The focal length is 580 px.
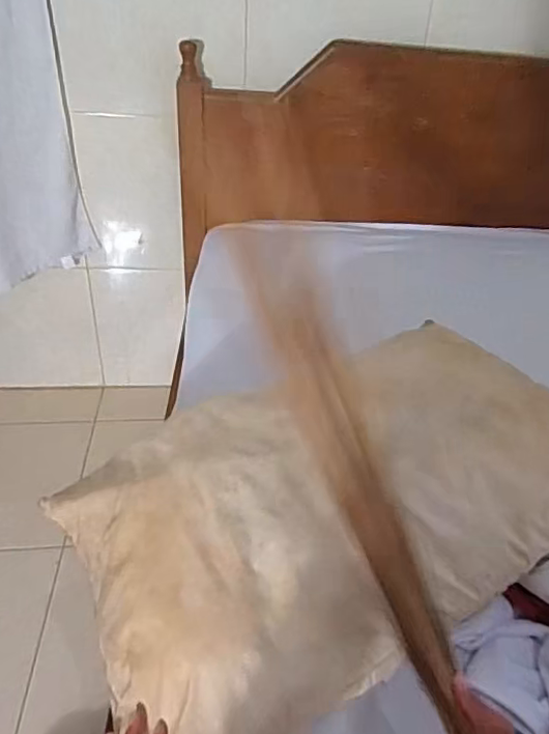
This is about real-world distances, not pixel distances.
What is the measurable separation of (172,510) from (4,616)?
0.870 metres

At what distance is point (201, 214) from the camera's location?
140.7 centimetres

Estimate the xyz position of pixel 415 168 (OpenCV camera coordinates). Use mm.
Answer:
(347, -487, 1375)

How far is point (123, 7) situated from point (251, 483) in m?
1.156

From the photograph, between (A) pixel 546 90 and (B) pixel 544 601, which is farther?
(A) pixel 546 90

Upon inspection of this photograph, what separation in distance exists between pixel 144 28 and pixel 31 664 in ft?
4.427

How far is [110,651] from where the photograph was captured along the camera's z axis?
59.0cm

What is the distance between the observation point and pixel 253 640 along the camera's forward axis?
0.536m

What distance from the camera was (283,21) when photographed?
1.270 m

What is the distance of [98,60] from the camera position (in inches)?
51.72

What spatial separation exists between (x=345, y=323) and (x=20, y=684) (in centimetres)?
99.9

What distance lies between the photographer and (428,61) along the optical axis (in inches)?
49.59

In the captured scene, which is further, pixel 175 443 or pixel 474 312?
pixel 474 312

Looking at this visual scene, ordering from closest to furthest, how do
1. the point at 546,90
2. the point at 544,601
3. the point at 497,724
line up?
the point at 497,724, the point at 544,601, the point at 546,90

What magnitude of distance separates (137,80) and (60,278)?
21.27 inches

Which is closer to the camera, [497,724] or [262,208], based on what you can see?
[497,724]

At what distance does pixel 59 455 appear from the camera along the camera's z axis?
5.495ft

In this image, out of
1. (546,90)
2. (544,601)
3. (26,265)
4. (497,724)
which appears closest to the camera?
(497,724)

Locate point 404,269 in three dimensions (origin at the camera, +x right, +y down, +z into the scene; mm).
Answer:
(322, -243, 1404)

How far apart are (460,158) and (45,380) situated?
1.283 meters

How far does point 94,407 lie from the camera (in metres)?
1.747

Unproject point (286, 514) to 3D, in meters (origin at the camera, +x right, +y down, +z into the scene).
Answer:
(0.013, 0.144, 0.589)

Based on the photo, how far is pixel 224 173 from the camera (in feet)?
4.468
